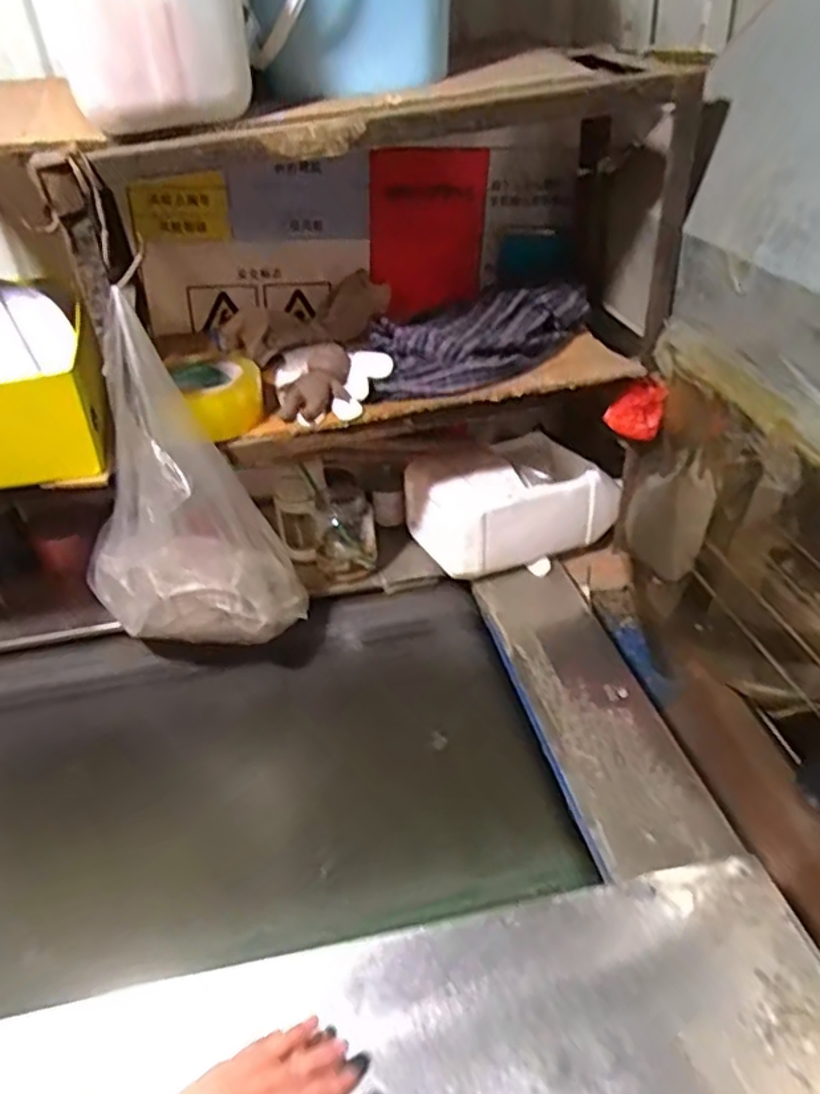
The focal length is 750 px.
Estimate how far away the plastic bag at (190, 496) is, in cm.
81.8
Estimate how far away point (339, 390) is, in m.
0.870
